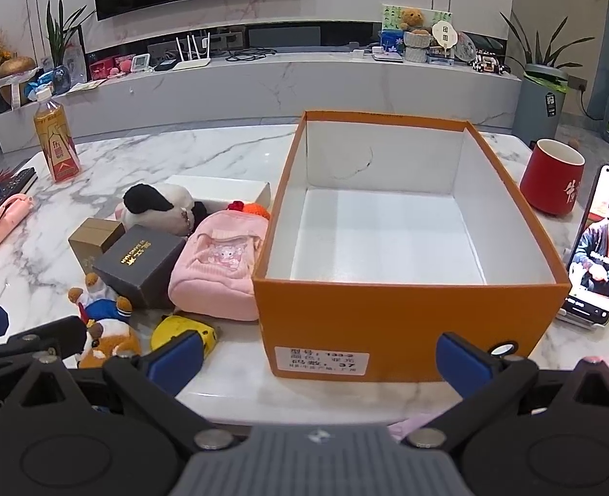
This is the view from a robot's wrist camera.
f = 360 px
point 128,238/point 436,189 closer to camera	point 128,238
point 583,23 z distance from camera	55.8 in
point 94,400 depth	2.8 in
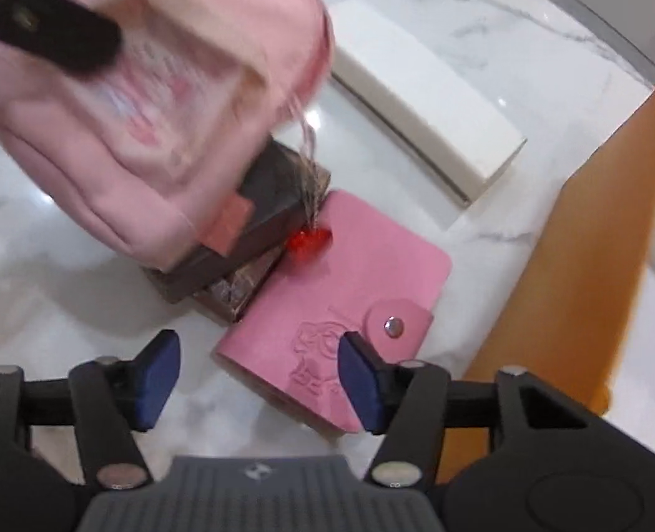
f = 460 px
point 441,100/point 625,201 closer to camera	point 625,201
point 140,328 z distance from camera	8.2 in
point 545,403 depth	3.1 in
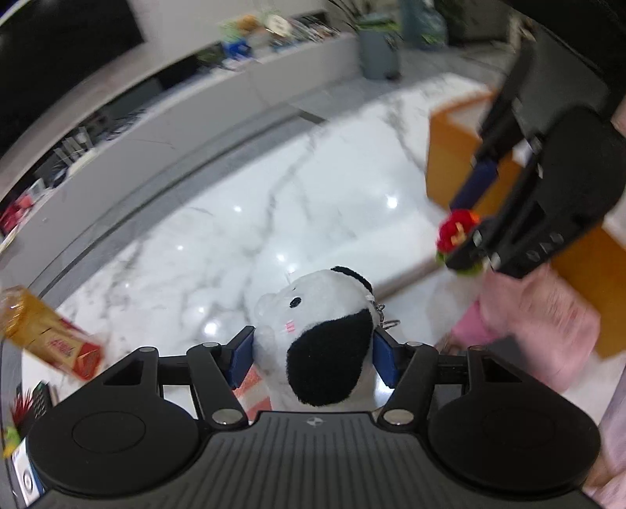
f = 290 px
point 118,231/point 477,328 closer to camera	point 477,328
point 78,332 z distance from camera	10.5 in
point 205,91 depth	49.9 in
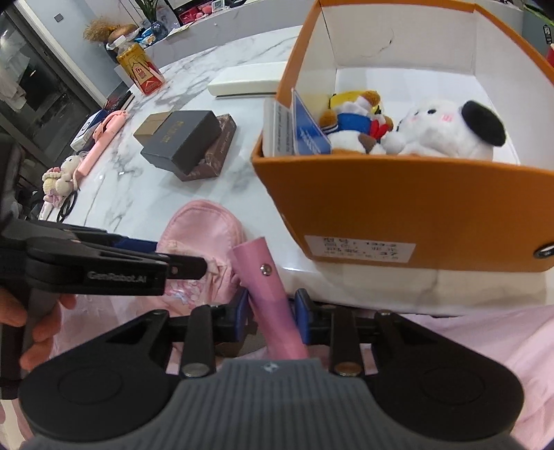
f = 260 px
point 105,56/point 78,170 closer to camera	point 78,170
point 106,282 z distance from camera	4.5 in
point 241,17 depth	52.7 in
